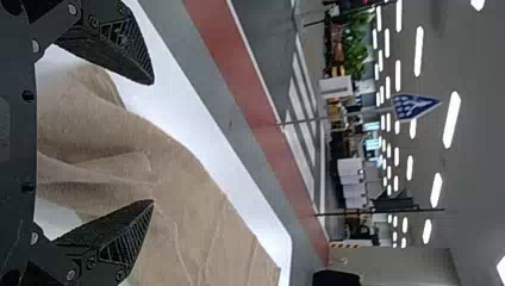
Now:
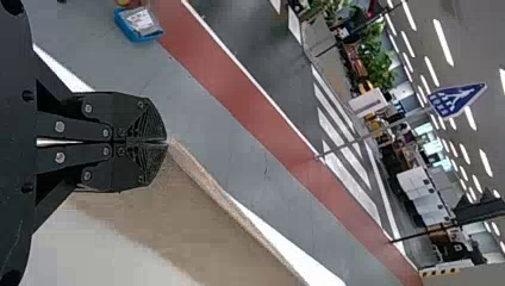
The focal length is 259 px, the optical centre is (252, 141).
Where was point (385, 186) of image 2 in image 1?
[325, 167]
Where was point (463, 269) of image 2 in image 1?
[364, 247]
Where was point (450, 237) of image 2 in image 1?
[361, 221]
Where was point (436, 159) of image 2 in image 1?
[372, 155]
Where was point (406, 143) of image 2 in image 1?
[355, 134]
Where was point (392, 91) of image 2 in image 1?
[359, 83]
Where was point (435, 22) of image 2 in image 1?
[419, 29]
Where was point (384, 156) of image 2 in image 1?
[332, 140]
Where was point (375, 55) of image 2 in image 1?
[356, 44]
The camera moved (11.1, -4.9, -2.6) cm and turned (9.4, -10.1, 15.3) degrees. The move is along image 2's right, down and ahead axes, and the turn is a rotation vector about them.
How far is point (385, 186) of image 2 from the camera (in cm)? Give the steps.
In image 1: (325, 167)
Lens distortion: small
Corrected for the turn = (325, 167) rotated by (-9.4, 10.1, -15.3) degrees = (390, 185)
Disparity in x = 390 − 385 = 5 px, too small to triangulate
Depth ≈ 711.1 cm
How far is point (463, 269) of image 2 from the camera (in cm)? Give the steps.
In image 1: (364, 247)
Lens distortion: small
Corrected for the turn = (364, 247) rotated by (-9.4, 10.1, -15.3) degrees = (472, 268)
Disparity in x = 472 − 463 = 9 px, too small to triangulate
Depth ≈ 533.2 cm
